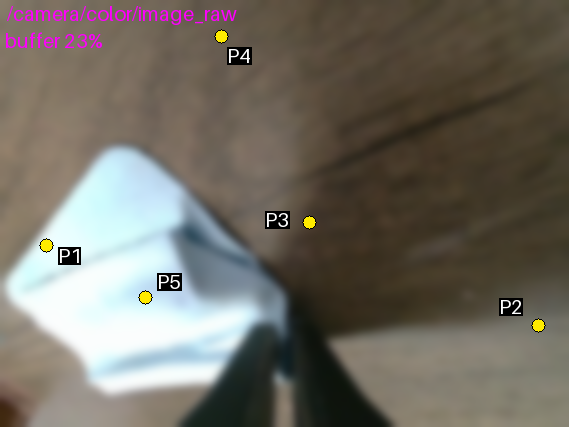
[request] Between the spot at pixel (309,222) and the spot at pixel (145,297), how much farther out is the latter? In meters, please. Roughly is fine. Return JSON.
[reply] {"answer_m": 0.04}
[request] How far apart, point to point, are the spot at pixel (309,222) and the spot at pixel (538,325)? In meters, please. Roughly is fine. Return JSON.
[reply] {"answer_m": 0.05}
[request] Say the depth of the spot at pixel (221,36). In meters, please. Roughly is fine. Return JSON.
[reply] {"answer_m": 0.06}
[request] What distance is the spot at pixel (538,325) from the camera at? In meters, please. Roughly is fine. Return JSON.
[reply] {"answer_m": 0.07}
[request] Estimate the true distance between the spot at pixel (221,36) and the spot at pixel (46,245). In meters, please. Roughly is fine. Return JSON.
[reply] {"answer_m": 0.10}
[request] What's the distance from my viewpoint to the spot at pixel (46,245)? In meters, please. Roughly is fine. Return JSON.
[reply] {"answer_m": 0.12}
